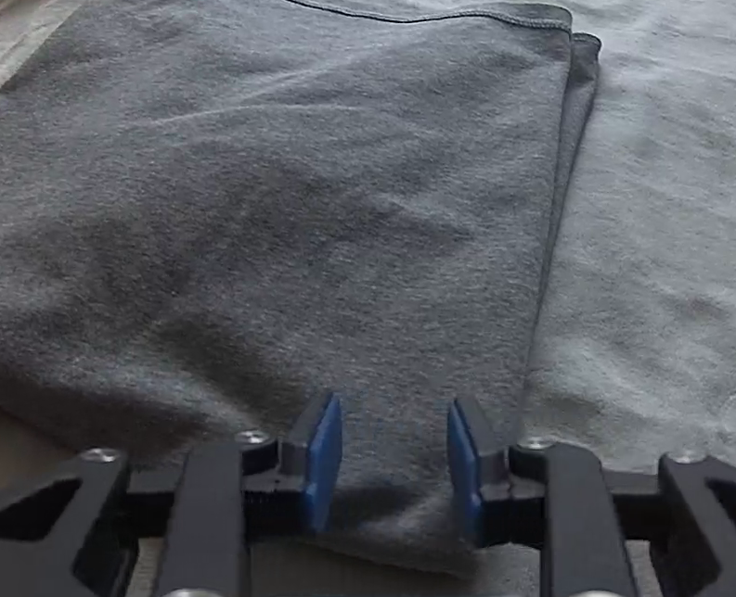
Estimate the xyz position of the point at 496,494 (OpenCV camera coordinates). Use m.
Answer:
(0.017, 0.027, 0.092)

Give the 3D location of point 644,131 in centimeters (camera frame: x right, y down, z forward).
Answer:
(13.4, -8.0, 30.8)

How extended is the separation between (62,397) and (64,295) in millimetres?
37

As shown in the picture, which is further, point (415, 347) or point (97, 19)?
point (97, 19)

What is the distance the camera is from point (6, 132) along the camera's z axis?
0.26m

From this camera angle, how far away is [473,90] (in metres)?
0.29

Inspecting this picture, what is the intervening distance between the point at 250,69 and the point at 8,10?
206 millimetres

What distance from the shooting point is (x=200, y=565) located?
0.216ft

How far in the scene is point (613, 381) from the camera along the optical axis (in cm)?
21.2

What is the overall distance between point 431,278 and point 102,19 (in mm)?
221

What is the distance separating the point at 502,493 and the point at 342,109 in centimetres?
20.0

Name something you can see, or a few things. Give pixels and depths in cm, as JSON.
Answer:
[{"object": "grey cloth", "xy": [242, 204], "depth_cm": 22.5}]

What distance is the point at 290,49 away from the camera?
0.31 m

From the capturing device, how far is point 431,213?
24.3 cm

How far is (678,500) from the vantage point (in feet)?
0.25

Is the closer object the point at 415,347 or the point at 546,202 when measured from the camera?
the point at 415,347

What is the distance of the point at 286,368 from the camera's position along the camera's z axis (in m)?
0.20

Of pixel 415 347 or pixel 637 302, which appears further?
pixel 637 302
